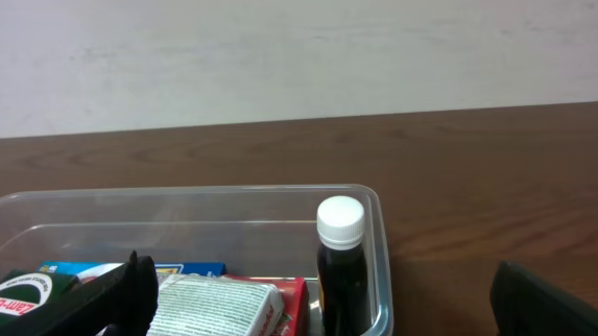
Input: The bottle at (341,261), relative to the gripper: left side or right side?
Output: Right
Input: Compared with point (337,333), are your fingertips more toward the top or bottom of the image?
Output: Top
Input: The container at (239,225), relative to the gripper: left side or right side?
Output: Left
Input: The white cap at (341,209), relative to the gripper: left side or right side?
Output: Right
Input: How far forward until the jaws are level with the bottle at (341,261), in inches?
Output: 3 inches
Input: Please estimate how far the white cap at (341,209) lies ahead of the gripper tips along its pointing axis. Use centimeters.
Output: 10 centimeters
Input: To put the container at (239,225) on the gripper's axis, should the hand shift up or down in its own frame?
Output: Down
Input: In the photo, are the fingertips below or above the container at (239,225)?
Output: Below
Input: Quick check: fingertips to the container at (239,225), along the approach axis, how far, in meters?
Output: 0.16 meters
